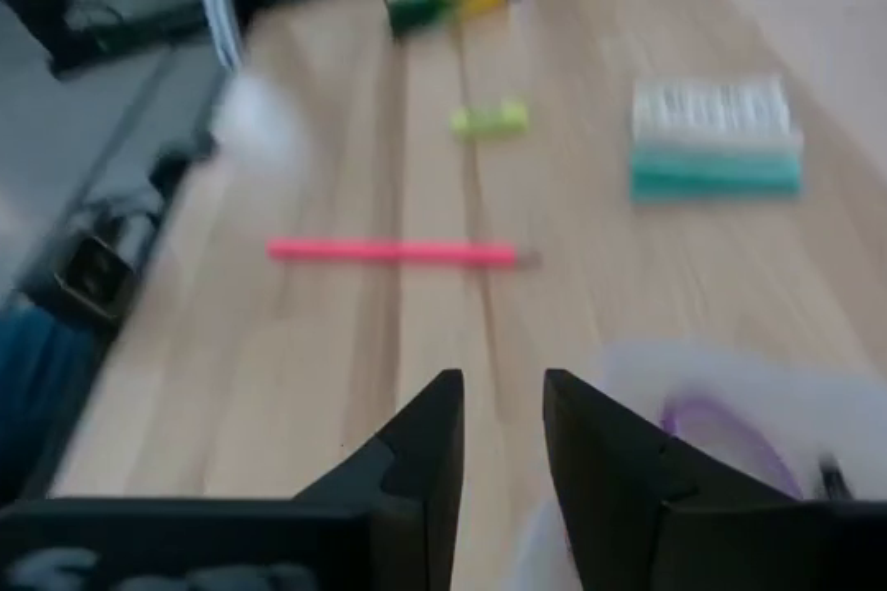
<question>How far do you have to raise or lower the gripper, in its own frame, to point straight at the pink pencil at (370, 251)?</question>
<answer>Down 1.0 inches.</answer>
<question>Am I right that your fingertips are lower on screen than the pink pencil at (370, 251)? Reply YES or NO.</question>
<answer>YES.</answer>
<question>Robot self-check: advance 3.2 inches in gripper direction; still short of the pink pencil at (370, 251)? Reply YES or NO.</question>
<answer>YES.</answer>
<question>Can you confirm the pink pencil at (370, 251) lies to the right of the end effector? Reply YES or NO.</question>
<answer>NO.</answer>
